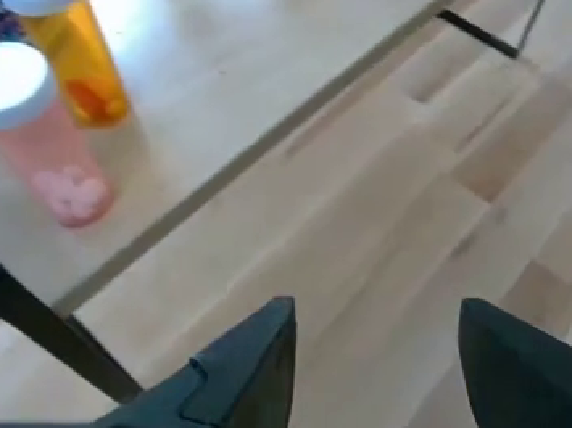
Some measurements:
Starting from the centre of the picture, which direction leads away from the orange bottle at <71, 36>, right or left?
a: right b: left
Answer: a: right
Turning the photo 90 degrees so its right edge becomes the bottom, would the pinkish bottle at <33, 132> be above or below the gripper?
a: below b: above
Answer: b: above
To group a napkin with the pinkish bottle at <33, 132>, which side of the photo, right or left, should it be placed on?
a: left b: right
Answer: a: left
